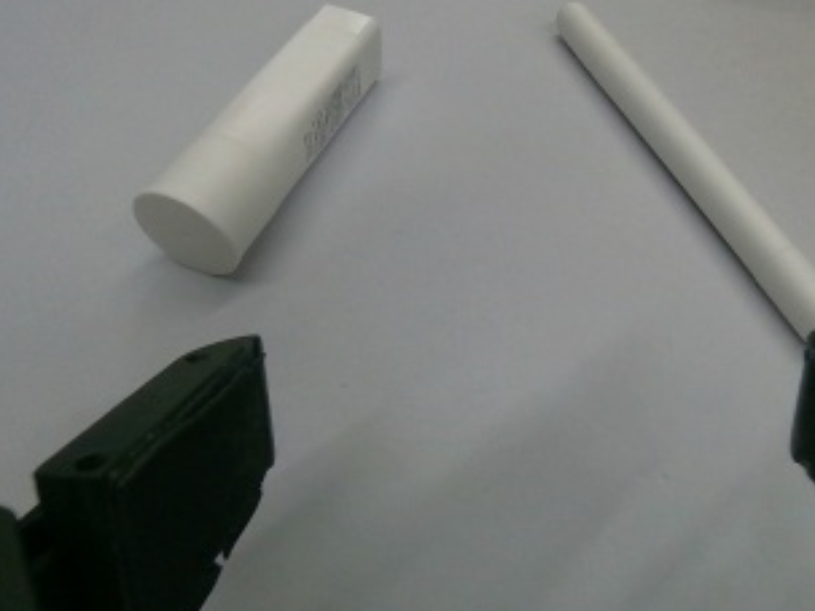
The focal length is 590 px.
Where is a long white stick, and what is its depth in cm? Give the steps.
Position in the image: (700, 176)
Endpoints: (683, 189), (720, 158)
Size in the image = √((720 - 683)² + (189 - 158)²) = 48 px
Real size ≈ 1.3 cm
Depth = focal length × real size / size in the image = 590 × 1.3 / 48 = 16.0 cm
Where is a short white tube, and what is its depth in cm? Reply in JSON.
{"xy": [264, 141], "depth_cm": 13.8}
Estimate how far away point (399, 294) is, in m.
0.145
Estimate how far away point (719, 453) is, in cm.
13.1
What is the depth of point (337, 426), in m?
0.125
